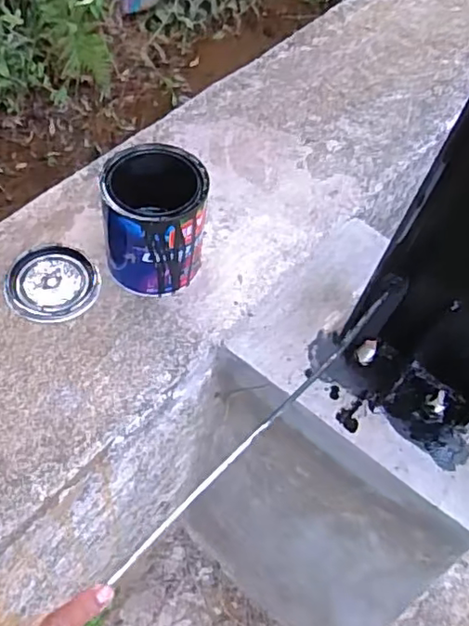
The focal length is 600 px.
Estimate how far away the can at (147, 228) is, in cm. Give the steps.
Endpoints: (153, 142), (153, 295)
Actual size: about 16.5 cm
Size in the image = 295 - 142 = 153 px
Distance = focal length * actual size / size in the image = 600 * 16.5 / 153 = 64.7 cm
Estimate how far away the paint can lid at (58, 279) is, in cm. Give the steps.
Endpoints: (4, 284), (100, 284)
Actual size: about 10.7 cm
Size in the image = 100 - 4 = 96 px
Distance = focal length * actual size / size in the image = 600 * 10.7 / 96 = 66.9 cm
